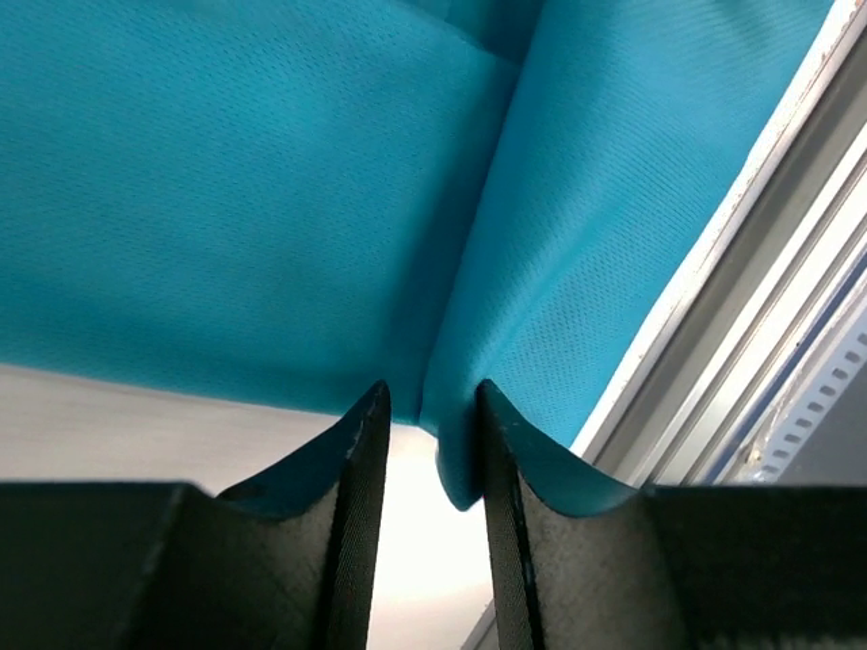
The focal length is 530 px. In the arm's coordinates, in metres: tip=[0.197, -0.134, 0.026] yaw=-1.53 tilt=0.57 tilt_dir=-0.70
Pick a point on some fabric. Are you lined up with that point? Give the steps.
Fabric: pixel (245, 215)
Where the gripper would land: (429, 389)
Error right in the picture: about -0.040 m
Error up in the picture: about 0.052 m
Picture right, in the arm's axes = (cos(yaw), sin(yaw)) = (cos(-1.53), sin(-1.53)) = (0.041, -0.999)
Picture up, in the arm's axes = (-sin(yaw), cos(yaw)) = (0.999, 0.041)
Move = error right * picture right + error up * picture up = -0.040 * (0.041, -0.999) + 0.052 * (0.999, 0.041) = (0.050, 0.042) m
Target = tip + move = (0.197, -0.134) + (0.050, 0.042) = (0.247, -0.092) m
Distance to move = sqrt(0.050^2 + 0.042^2) = 0.065 m
Lined up (within 0.02 m)? 0.065 >= 0.02, so no
